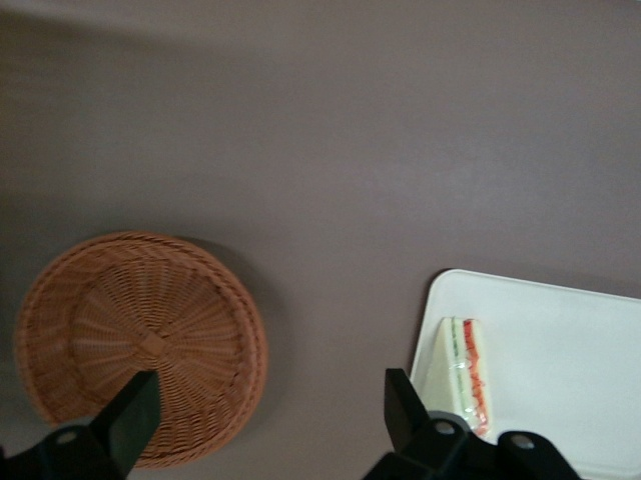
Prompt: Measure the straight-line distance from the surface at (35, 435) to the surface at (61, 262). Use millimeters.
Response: 271 mm

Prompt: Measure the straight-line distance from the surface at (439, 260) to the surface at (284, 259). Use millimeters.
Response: 198 mm

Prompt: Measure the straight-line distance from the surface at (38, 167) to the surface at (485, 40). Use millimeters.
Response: 563 mm

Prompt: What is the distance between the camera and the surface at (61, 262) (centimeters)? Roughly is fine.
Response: 43 cm

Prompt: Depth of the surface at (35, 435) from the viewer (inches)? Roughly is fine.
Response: 21 in

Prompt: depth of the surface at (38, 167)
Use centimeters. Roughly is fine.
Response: 47 cm

